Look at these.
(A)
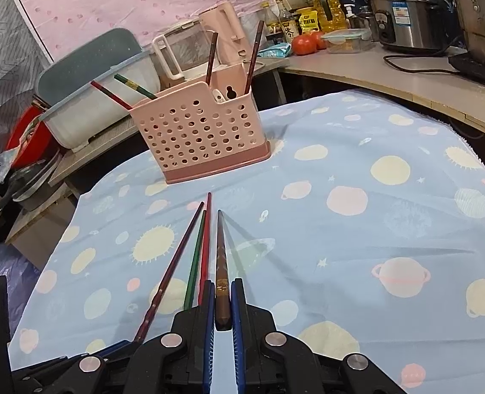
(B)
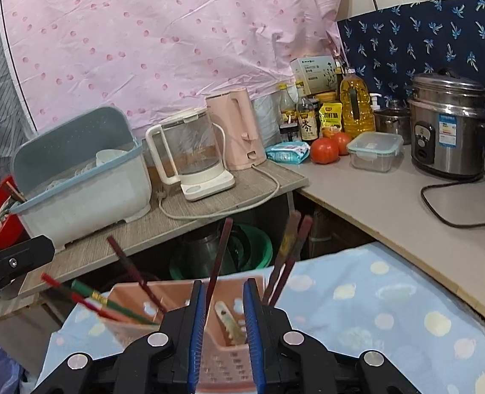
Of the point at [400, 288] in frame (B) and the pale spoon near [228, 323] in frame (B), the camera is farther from the point at [400, 288] in frame (B).
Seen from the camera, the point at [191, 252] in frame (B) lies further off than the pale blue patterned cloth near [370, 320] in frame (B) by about 18.4 in.
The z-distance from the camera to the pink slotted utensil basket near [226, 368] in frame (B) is 9.6 in.
